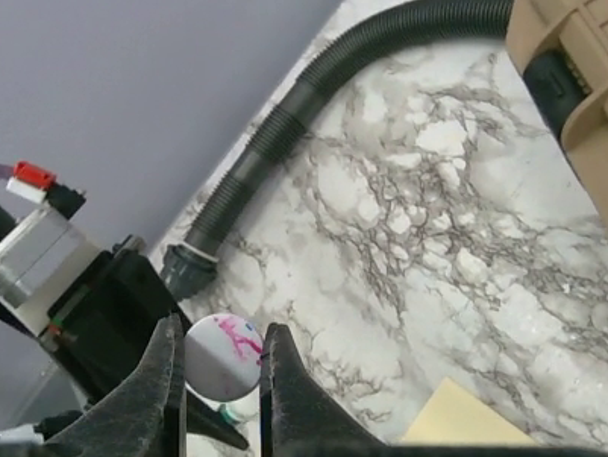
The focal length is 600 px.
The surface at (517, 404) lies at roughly 48.6 cm from the camera.
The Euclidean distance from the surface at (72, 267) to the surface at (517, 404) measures 37.0 cm.
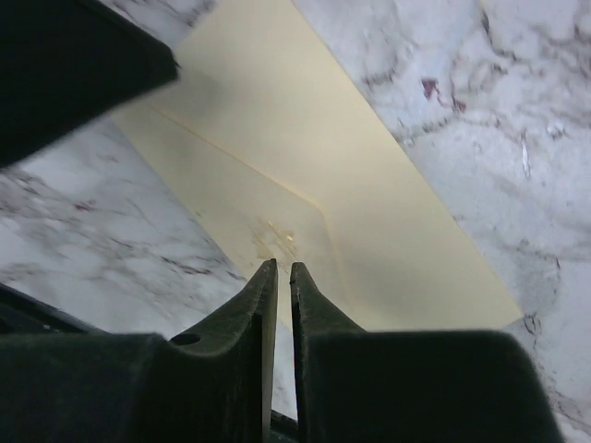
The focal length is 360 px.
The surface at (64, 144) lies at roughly 20.4 cm from the camera.
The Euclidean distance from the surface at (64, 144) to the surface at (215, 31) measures 10.8 cm.
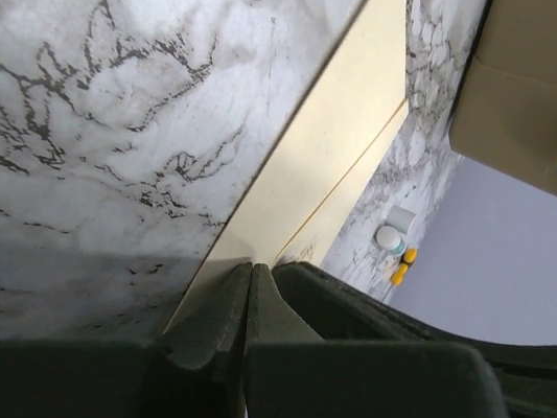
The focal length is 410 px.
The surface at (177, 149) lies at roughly 9.4 cm from the camera.
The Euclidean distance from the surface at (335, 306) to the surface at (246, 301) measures 6.3 cm.
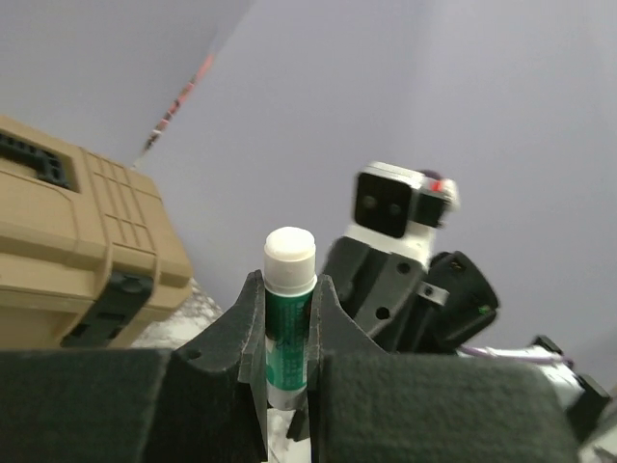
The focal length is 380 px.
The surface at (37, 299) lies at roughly 33.6 cm from the camera.
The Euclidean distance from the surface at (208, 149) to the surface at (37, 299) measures 58.7 cm.
